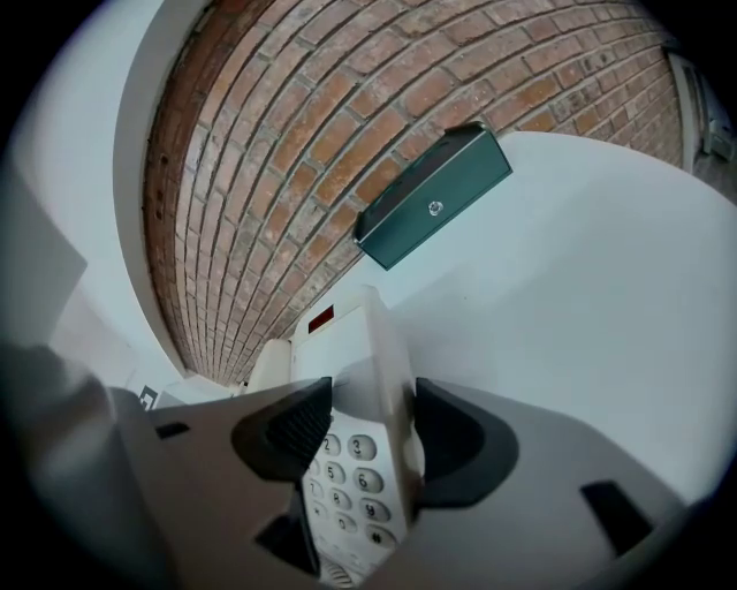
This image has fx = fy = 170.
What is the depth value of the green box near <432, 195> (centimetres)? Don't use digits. twenty centimetres
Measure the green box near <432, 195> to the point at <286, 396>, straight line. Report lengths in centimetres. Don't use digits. twenty-five centimetres
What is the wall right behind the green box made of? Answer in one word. Brick
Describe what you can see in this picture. A gripper is around a white telephone handset with number buttons, with a dark green metal box on a white surface and a red brick wall behind it.
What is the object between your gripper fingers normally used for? Making phone calls
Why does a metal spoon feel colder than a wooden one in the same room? Metal conducts heat away from your hand faster than wood does.
